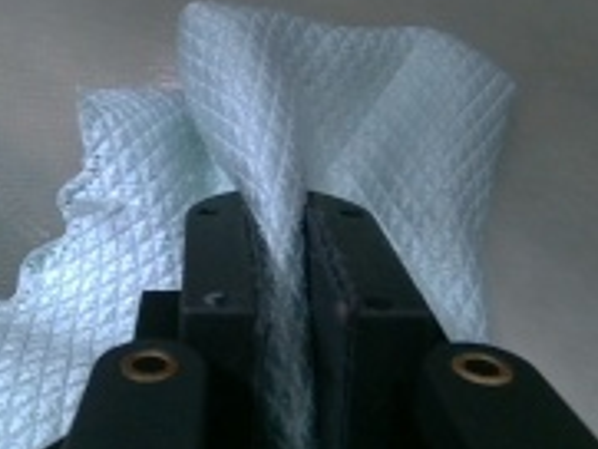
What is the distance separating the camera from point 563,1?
0.16 metres

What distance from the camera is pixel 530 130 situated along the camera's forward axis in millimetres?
136

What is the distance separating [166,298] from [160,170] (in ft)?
0.09

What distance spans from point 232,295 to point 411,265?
3.3 centimetres

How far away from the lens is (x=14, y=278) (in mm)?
107

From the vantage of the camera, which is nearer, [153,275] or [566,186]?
[153,275]

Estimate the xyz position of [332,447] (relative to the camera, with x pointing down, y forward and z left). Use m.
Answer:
(0.023, 0.077, -0.003)

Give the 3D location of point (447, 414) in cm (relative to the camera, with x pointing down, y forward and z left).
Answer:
(1.6, 6.3, -1.2)

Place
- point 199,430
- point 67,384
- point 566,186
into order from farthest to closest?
point 566,186, point 67,384, point 199,430

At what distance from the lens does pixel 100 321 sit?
0.305 ft

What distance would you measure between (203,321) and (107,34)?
0.336 ft

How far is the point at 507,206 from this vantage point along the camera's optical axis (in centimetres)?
12.4

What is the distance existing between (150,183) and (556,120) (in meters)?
0.08

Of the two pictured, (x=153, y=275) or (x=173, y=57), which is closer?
(x=153, y=275)

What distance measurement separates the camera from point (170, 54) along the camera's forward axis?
0.495 ft

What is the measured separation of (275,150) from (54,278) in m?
0.04

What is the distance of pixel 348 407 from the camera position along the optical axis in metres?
0.07

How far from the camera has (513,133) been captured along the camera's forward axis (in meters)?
0.13

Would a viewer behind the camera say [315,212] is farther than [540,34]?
No

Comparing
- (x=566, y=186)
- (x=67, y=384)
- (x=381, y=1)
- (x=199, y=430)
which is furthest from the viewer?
(x=381, y=1)

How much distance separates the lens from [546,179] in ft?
0.44

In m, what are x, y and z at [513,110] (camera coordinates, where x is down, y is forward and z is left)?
(-0.021, 0.136, -0.038)

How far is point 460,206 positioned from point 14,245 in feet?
0.23
